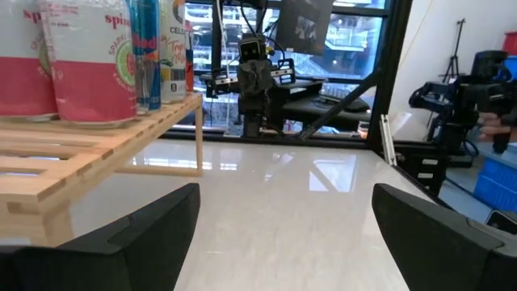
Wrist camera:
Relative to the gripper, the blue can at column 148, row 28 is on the left.
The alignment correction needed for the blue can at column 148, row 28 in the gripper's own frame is 13 centimeters left and 8 centimeters up.
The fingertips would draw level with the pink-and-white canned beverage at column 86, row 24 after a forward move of 13 centimeters.
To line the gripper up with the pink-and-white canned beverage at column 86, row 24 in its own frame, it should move 15 centimeters left and 8 centimeters up.
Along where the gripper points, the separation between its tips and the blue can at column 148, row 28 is 21 centimeters.
